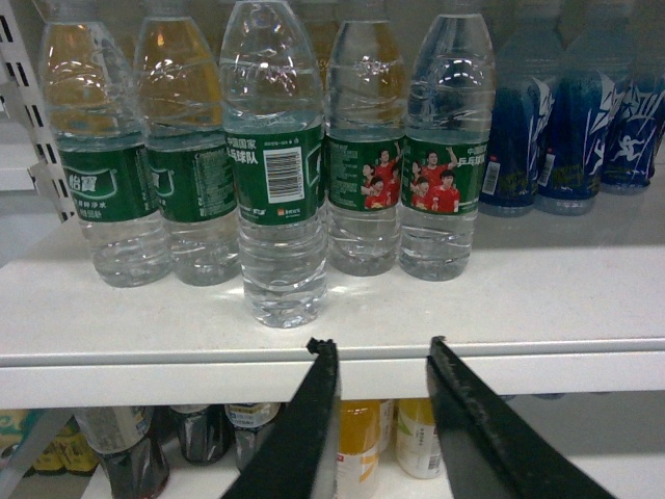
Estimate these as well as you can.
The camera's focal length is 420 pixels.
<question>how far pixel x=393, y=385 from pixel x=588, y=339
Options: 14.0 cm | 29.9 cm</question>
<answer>14.0 cm</answer>
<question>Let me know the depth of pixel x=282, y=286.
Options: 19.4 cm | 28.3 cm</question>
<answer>28.3 cm</answer>
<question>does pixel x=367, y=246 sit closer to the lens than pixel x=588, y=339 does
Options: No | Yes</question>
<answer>No</answer>
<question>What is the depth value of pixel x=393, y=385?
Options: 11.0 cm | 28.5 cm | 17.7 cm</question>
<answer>28.5 cm</answer>
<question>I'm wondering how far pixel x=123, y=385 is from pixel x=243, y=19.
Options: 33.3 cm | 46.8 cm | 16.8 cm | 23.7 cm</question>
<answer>23.7 cm</answer>
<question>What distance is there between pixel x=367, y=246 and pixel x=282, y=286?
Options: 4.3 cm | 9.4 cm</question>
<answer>9.4 cm</answer>
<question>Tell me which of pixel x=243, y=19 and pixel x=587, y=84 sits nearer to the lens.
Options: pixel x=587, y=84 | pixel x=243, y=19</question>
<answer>pixel x=243, y=19</answer>
